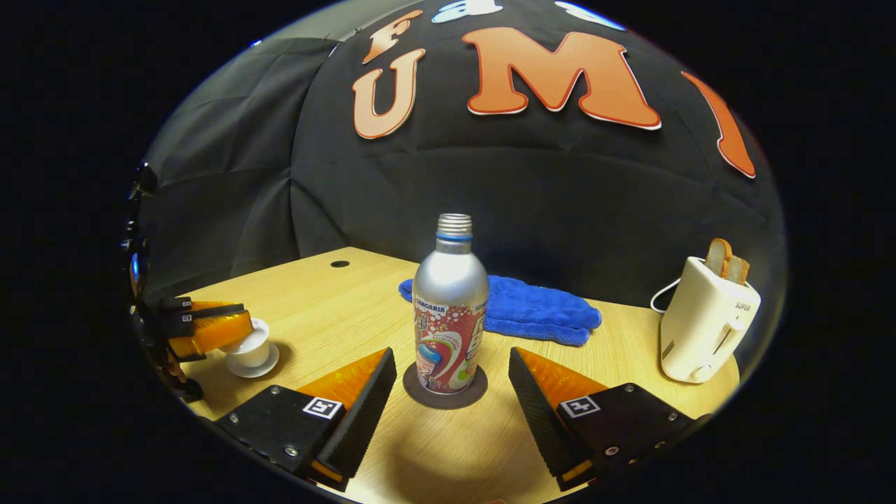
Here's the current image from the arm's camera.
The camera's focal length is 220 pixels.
Q1. Before I do anything, I need to know how wide the bottle is. Report lengths in cm.
A1. Maybe 5.2 cm.

